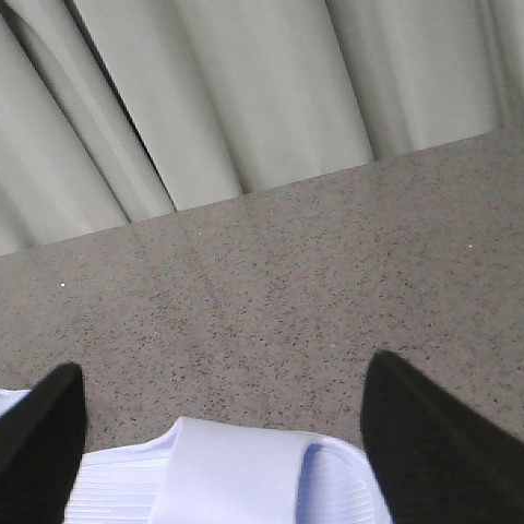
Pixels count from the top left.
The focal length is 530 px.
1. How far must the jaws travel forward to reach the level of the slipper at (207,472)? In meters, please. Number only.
0.136
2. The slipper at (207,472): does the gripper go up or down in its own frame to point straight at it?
down
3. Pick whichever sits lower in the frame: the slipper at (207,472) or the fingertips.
the slipper at (207,472)
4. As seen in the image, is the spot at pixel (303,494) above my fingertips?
no
